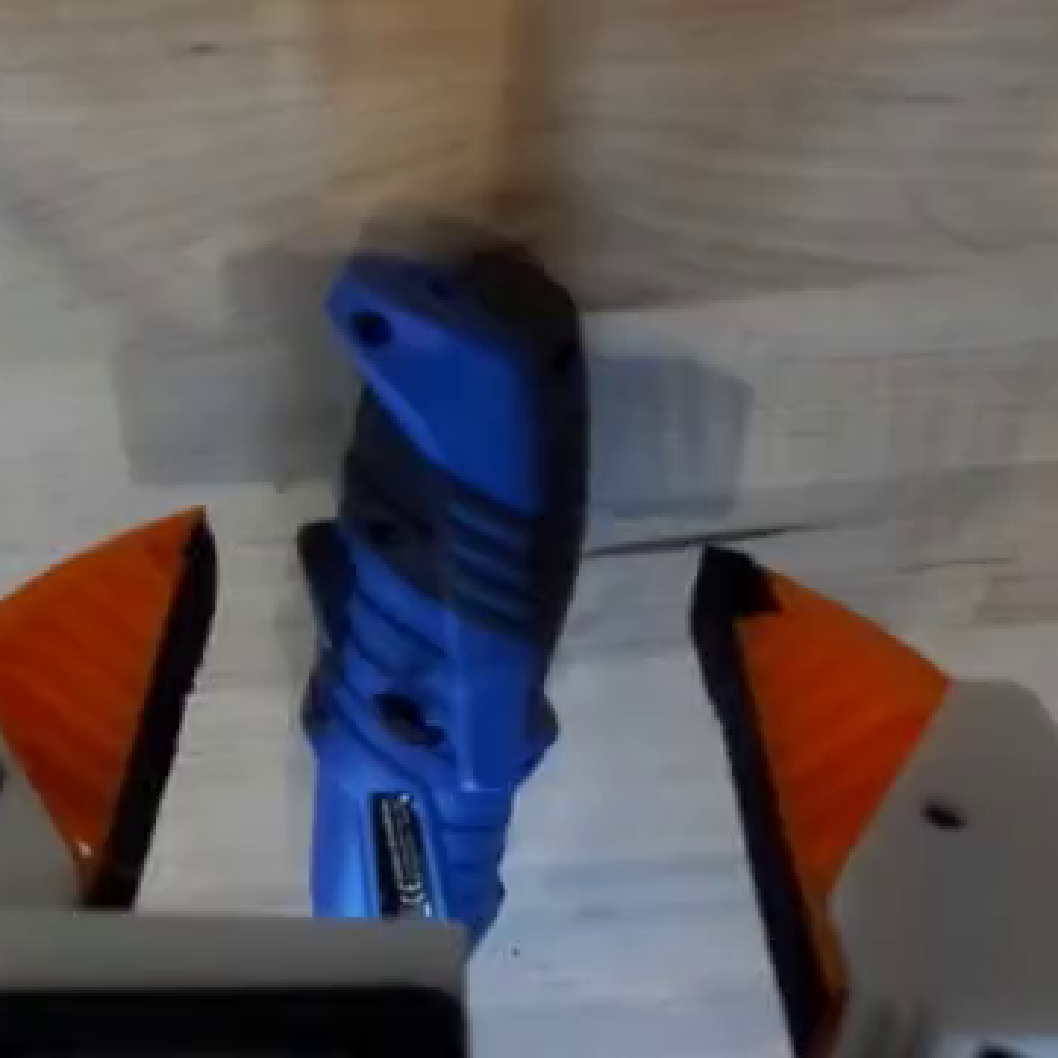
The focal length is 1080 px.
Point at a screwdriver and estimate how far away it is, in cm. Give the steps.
Location: (442, 601)
Endpoints: (305, 574), (568, 607)
Span in pixels = √((568 - 305)² + (607 - 574)²) = 265 px
Actual span ≈ 5.2 cm
Depth = focal length × actual span / span in pixels = 1080 × 5.2 / 265 = 21.2 cm
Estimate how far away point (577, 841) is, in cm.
29.9
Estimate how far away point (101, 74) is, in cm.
18.7
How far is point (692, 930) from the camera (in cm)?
32.1
